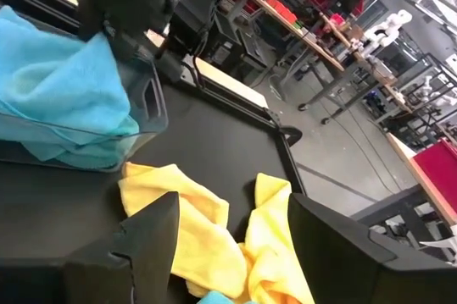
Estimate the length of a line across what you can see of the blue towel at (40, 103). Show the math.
True span ≈ 13.1 cm
Endpoints: (27, 149), (60, 35)
Apparent span = √((60 − 27)² + (149 − 35)²) = 119 px
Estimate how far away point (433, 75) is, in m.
4.602
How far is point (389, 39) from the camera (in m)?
3.253
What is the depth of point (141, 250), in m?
0.061
